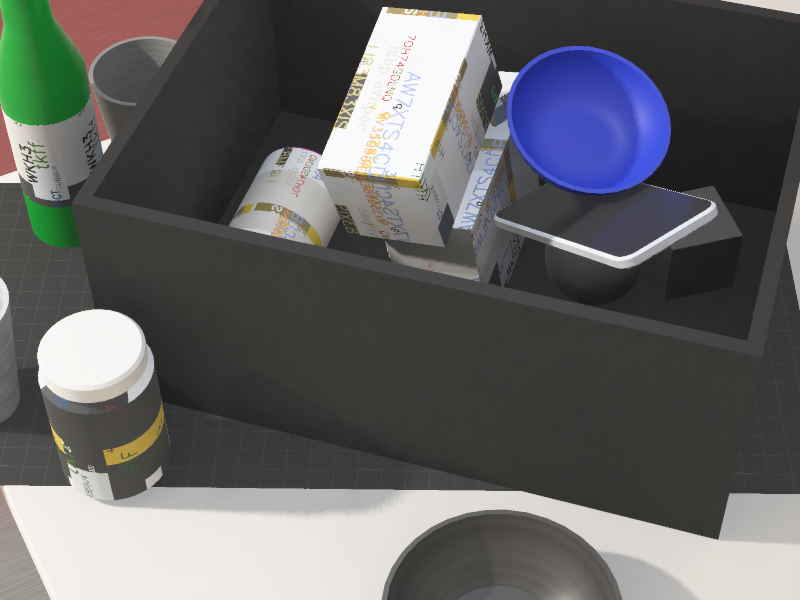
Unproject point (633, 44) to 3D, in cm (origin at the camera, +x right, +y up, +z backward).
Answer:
(15.9, 17.4, -108.5)

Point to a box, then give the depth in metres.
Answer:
[412,126], 0.961 metres

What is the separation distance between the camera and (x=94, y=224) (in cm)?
93.3

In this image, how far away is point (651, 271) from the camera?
110.8cm

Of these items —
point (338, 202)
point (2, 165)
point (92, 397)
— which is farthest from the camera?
point (2, 165)

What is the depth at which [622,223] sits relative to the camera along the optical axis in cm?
95.9

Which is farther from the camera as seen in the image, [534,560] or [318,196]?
[318,196]

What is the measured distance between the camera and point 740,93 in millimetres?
1087

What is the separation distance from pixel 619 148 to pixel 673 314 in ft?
0.42

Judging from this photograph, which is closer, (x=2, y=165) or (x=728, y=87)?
(x=728, y=87)

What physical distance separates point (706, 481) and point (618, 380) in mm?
92

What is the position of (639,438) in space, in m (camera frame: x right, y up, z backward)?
(0.138, -0.080, -0.920)

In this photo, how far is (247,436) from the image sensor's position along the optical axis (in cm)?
102.4

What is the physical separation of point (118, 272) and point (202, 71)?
17.0 cm

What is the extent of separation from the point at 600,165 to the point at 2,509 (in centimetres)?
108.4

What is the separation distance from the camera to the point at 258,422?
1.03 metres

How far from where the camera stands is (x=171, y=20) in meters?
2.50

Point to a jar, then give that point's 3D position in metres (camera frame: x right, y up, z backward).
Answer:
[104, 404], at (-0.171, -0.060, -0.922)

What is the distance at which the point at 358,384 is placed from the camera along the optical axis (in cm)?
96.5
